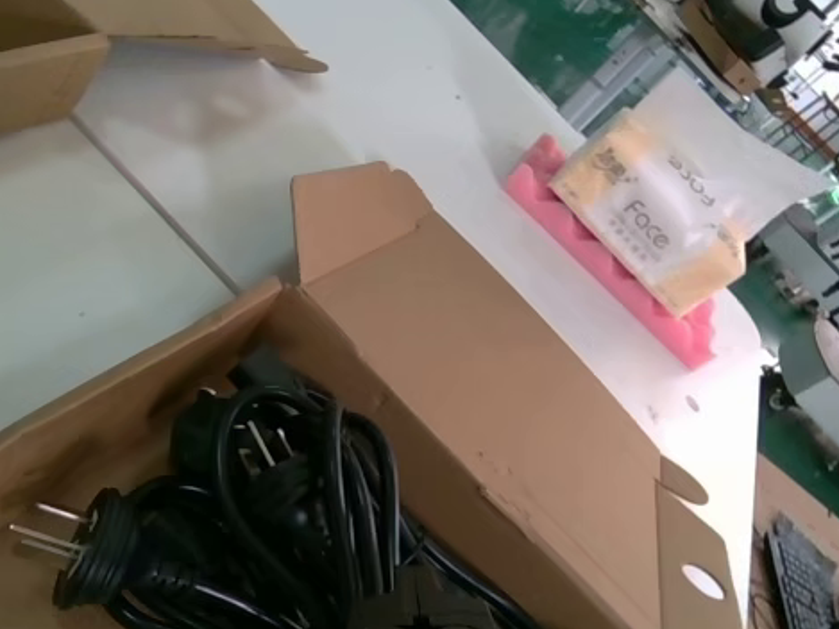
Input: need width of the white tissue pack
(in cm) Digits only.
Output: 14
